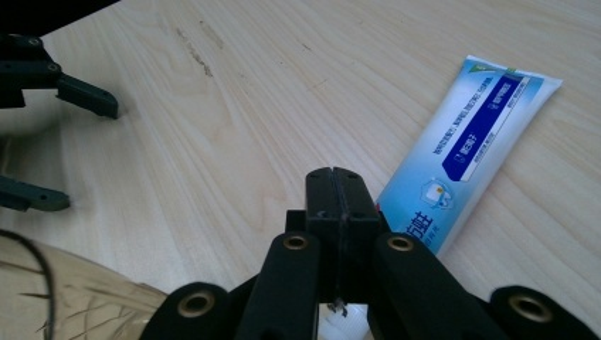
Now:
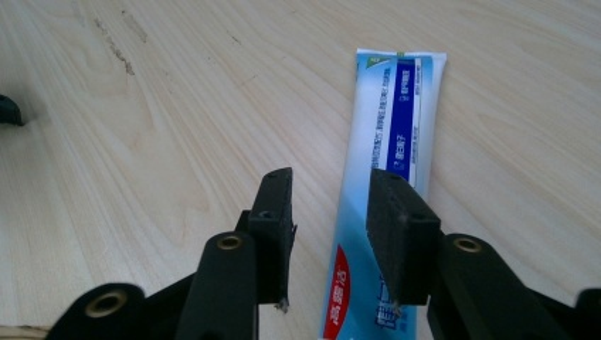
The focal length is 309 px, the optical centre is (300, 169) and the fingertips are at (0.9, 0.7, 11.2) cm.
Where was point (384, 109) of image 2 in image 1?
[469, 110]
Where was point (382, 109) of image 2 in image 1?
[466, 110]
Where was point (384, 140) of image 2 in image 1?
[456, 135]
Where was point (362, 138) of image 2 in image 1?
[435, 128]
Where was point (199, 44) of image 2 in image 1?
[271, 50]
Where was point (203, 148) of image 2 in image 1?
[279, 143]
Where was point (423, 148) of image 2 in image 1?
[494, 152]
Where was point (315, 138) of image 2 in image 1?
[386, 137]
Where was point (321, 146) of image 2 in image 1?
[392, 145]
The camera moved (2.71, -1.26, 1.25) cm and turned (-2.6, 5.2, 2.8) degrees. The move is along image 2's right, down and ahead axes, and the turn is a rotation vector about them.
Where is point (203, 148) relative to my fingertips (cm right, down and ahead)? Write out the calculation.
Same point in image 1: (279, 143)
Lens distortion: small
Corrected for the turn = (279, 143) rotated by (2.6, -5.2, -2.8) degrees = (249, 130)
Shift in x = 249 - 203 = 46 px
Pixels from centre = 249 - 300 = -51 px
Depth = (focal length × move right - pixels from centre × move ahead) / shift = (309 × 2.71 - (-51) × 1.25) / 46 = (837.39 - (-63.75)) / 46 = 901.14 / 46 = 19.6 cm
Right of the camera = (x - centre x) × depth / focal length = (203 - 300) × 19.6 / 309 = -6.2 cm
Down from the camera = (y - centre y) × depth / focal length = (148 - 169) × 19.6 / 309 = -1.3 cm
Offset = (right, down, depth) - fingertips = (-6.2, -1.3, 19.6) - (0.9, 0.7, 11.2) = (-7.1, -2.0, 8.4) cm
Between the fingers? no
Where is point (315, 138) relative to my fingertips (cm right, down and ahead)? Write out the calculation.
Same point in image 1: (386, 137)
Lens distortion: small
Corrected for the turn = (386, 137) rotated by (2.6, -5.2, -2.8) degrees = (355, 120)
Shift in x = 355 - 315 = 40 px
Pixels from centre = 355 - 300 = 55 px
Depth = (focal length × move right - pixels from centre × move ahead) / shift = (309 × 2.71 - 55 × 1.25) / 40 = (837.39 - 68.75) / 40 = 768.64 / 40 = 19.2 cm
Right of the camera = (x - centre x) × depth / focal length = (315 - 300) × 19.2 / 309 = 0.9 cm
Down from the camera = (y - centre y) × depth / focal length = (138 - 169) × 19.2 / 309 = -1.9 cm
Offset = (right, down, depth) - fingertips = (0.9, -1.9, 19.2) - (0.9, 0.7, 11.2) = (0.0, -2.6, 8.0) cm
Between the fingers? no
